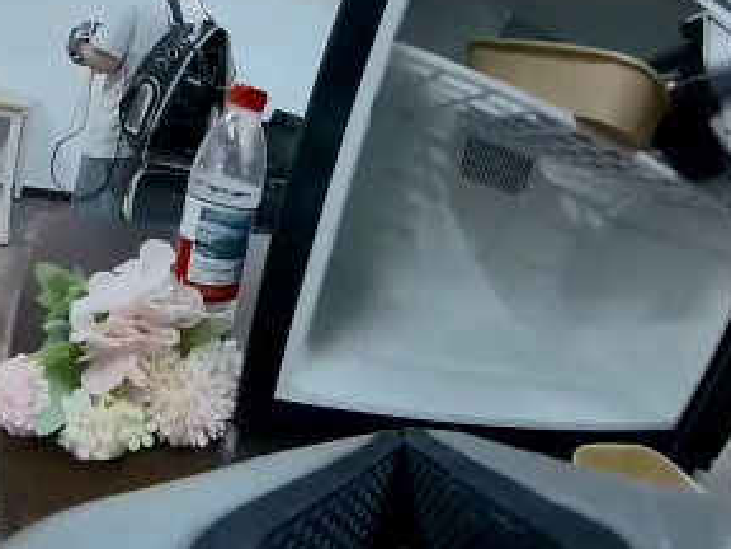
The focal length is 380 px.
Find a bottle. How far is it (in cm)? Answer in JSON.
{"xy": [229, 166], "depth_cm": 30.2}
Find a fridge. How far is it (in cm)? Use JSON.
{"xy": [491, 270], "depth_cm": 46.8}
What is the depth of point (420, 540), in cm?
9.3
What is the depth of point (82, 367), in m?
0.169
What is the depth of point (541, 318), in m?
0.493
